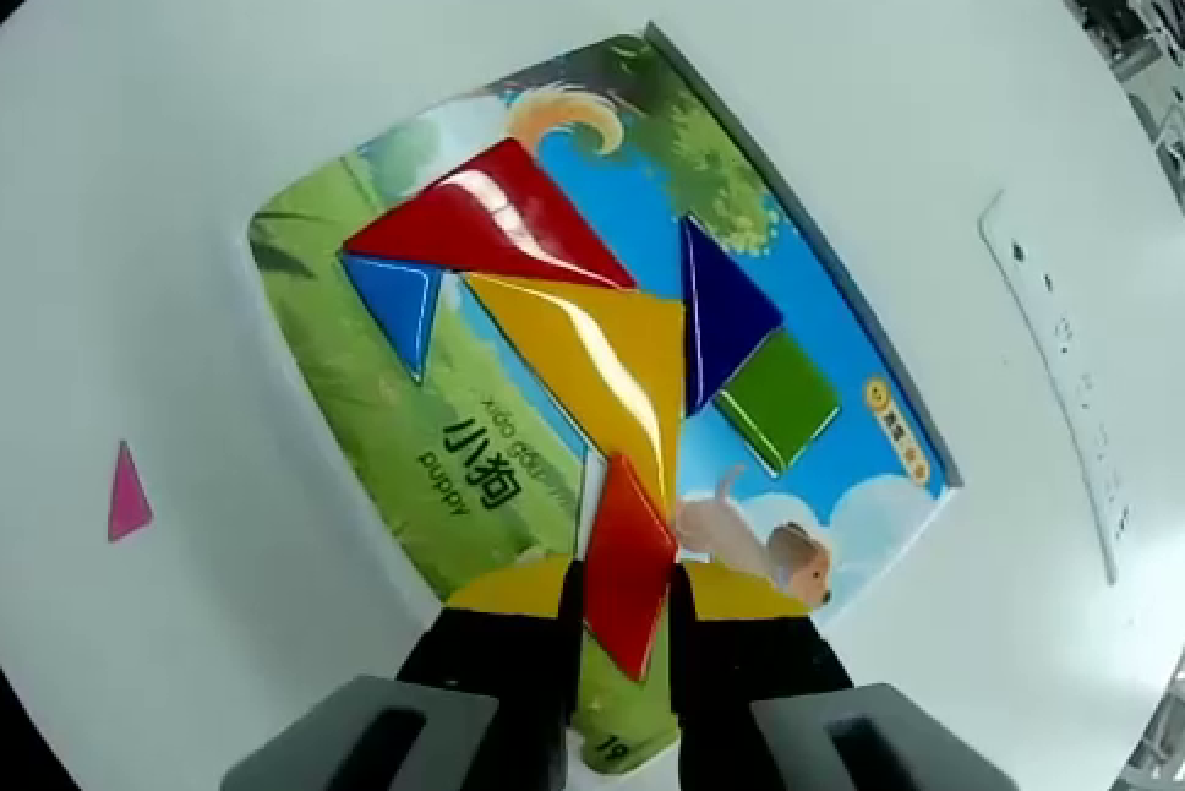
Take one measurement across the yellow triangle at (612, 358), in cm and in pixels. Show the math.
Actual size ≈ 4.3 cm
Endpoints: (559, 403), (680, 303)
Apparent size = √((680 - 559)² + (403 - 303)²) = 157 px
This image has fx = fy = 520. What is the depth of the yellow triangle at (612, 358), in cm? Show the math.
Distance from the camera = focal length × actual size / apparent size = 520 × 4.3 / 157 = 14.2 cm
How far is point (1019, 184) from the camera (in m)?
0.24
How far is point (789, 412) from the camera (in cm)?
14.4
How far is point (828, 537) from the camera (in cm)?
13.9
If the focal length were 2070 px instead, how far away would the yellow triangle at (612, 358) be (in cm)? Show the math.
Distance from the camera = focal length × actual size / apparent size = 2070 × 4.3 / 157 = 56.7 cm
